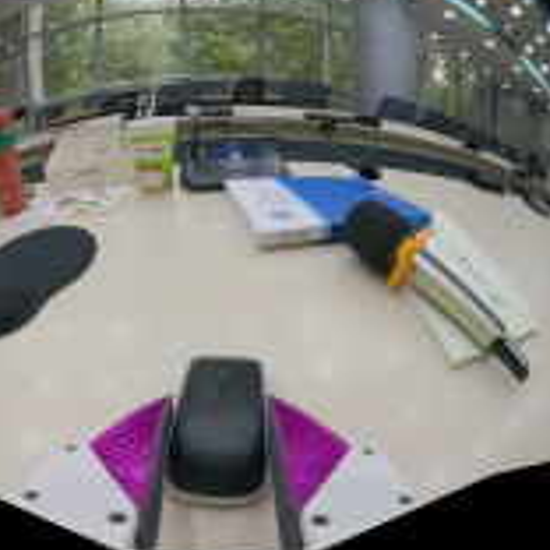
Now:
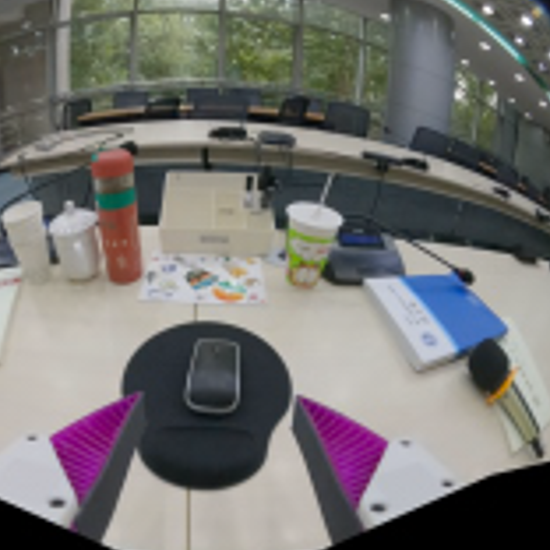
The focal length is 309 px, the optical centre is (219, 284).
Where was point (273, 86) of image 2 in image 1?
[239, 76]
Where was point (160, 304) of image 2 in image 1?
[26, 223]
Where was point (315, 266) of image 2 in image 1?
[156, 167]
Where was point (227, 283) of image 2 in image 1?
[85, 201]
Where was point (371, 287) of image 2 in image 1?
[231, 186]
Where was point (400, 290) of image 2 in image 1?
[266, 185]
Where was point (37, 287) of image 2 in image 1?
out of view
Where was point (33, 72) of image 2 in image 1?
[6, 85]
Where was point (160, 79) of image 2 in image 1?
[131, 81]
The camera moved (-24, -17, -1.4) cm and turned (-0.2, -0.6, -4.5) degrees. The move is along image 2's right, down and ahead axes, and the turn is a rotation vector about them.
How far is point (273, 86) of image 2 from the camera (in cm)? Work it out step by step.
Match in image 1: (239, 76)
Lens distortion: too large to triangulate
Depth: about 425.1 cm
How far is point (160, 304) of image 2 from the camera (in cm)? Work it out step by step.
Match in image 1: (26, 223)
Lens distortion: too large to triangulate
Depth: about 48.7 cm
